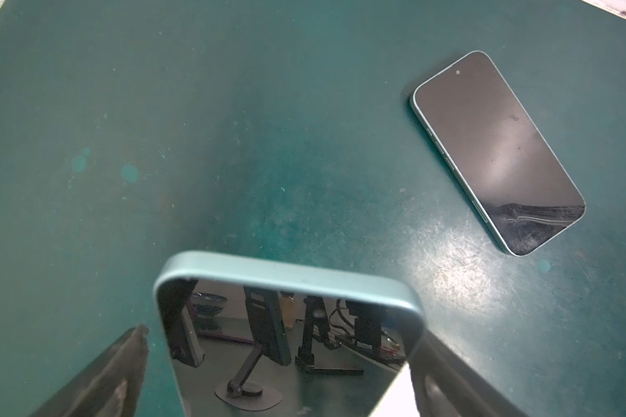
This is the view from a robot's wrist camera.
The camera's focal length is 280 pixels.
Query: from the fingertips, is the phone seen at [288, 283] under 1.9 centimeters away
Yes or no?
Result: No
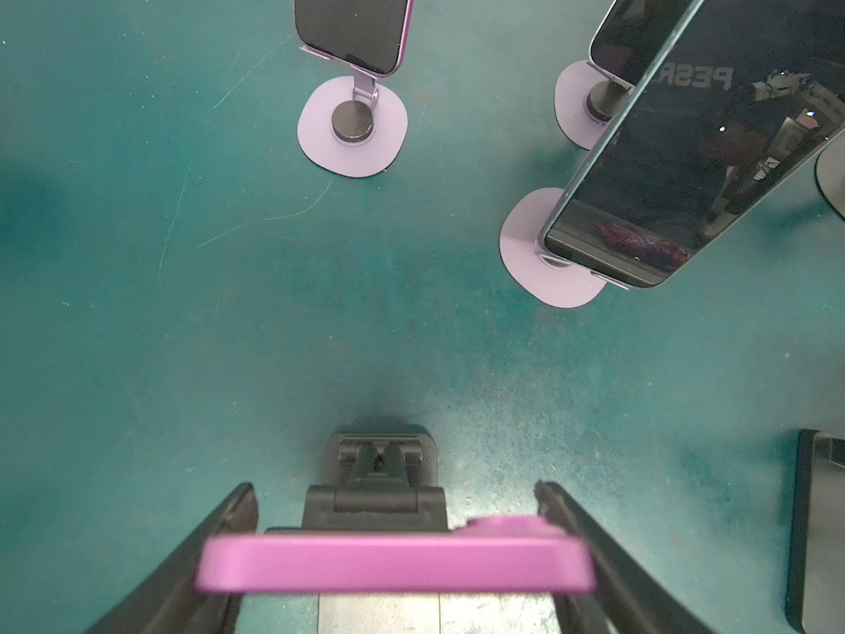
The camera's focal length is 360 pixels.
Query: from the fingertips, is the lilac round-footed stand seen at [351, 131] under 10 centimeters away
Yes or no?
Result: No
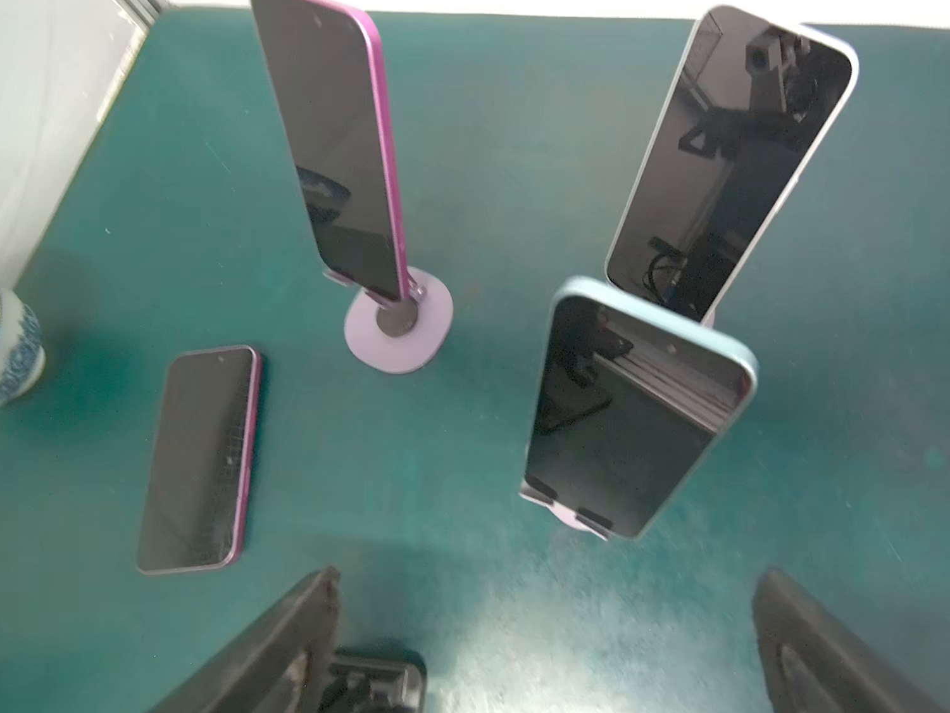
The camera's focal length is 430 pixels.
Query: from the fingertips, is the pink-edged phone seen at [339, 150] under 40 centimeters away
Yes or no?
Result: Yes
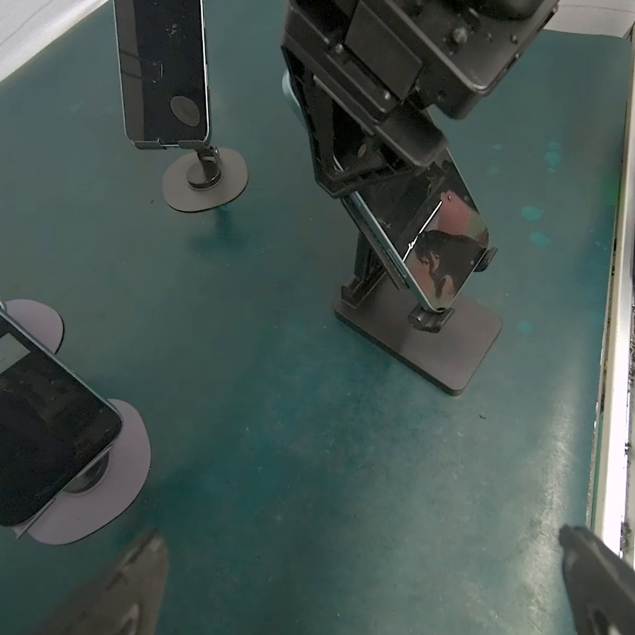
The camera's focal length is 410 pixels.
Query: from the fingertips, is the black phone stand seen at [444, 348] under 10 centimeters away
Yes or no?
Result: No
